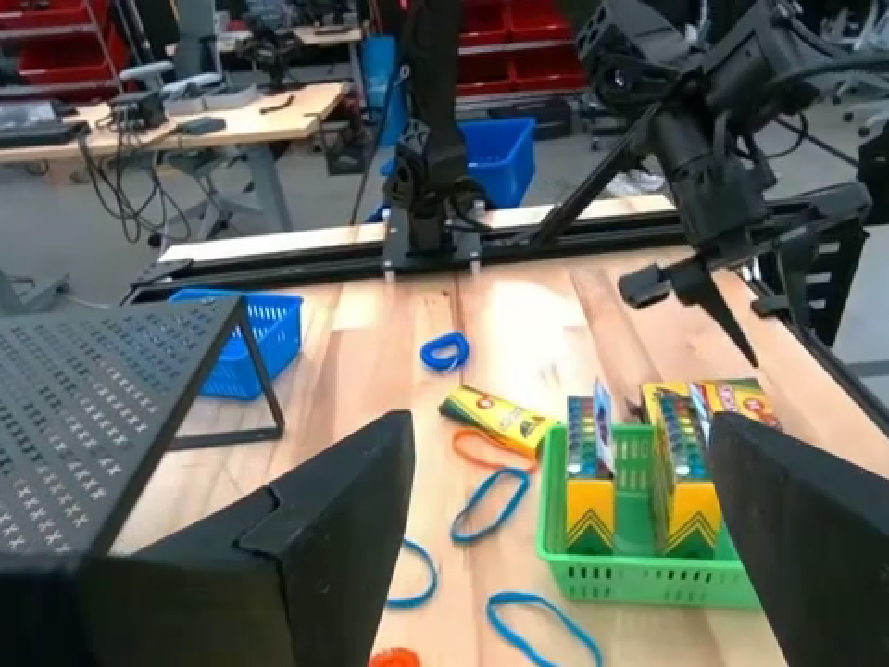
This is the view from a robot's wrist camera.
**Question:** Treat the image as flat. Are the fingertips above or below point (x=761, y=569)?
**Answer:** above

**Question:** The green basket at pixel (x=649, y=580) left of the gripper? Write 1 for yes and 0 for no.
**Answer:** 0

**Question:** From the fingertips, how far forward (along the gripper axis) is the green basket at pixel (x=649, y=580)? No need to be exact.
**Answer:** ~18 cm

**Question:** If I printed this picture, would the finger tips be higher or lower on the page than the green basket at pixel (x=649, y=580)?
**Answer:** higher

